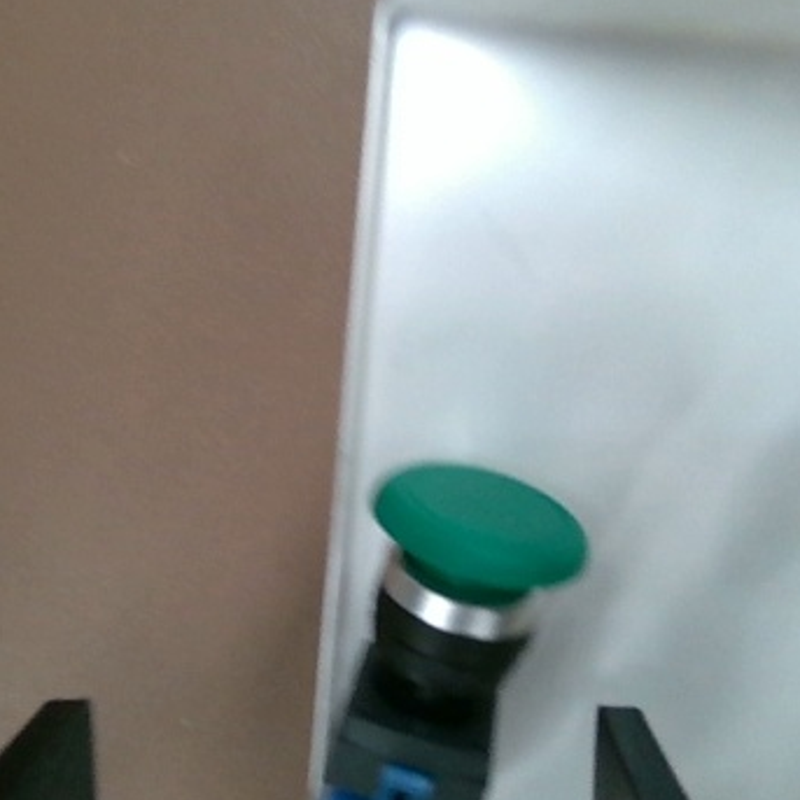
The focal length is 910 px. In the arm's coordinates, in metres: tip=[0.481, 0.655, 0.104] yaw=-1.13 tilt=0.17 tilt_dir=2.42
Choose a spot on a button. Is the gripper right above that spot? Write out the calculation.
Button: at (444, 656)
Where the gripper would land: (361, 709)
Offset right in the picture: about 0.015 m
Offset up in the picture: about 0.009 m
Picture right, in the arm's axes = (cos(yaw), sin(yaw)) = (cos(-1.13), sin(-1.13)) = (0.427, -0.904)
Picture up, in the arm's axes = (-sin(yaw), cos(yaw)) = (0.904, 0.427)
Move = offset right * picture right + offset up * picture up = 0.015 * (0.427, -0.904) + 0.009 * (0.904, 0.427) = (0.015, -0.010) m
Target = tip + move = (0.481, 0.655) + (0.015, -0.010) = (0.496, 0.645) m
Length of the move = sqrt(0.015^2 + (-0.010)^2) = 0.018 m
Lined up (within 0.02 m)? 0.018 < 0.02, so yes
